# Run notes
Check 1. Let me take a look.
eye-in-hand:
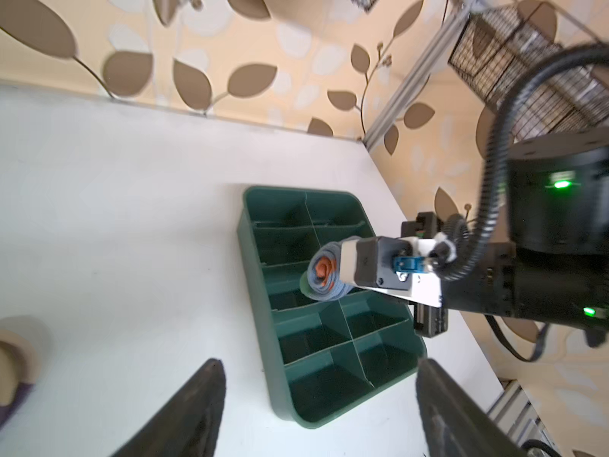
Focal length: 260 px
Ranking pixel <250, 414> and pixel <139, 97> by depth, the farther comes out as pixel <139, 97>.
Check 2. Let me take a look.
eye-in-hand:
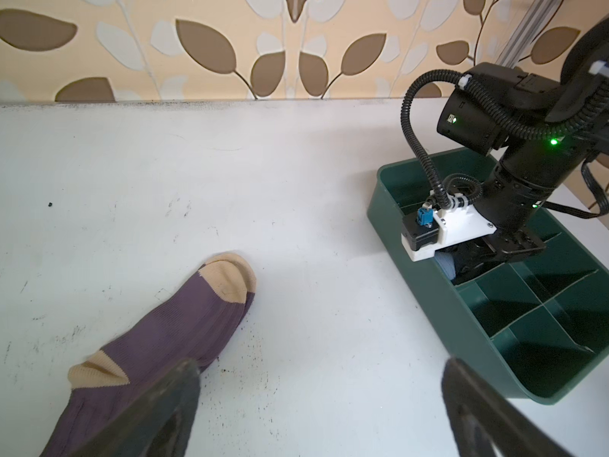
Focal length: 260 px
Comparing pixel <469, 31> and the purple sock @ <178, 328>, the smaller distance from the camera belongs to the purple sock @ <178, 328>.
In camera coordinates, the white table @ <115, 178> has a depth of 411 mm.
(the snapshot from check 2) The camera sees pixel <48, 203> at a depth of 375 mm.
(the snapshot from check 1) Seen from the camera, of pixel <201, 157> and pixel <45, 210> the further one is pixel <201, 157>.
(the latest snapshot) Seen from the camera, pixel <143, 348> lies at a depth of 279 mm.
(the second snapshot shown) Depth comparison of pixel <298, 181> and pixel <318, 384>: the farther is pixel <298, 181>.
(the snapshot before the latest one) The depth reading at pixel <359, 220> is 491 mm.
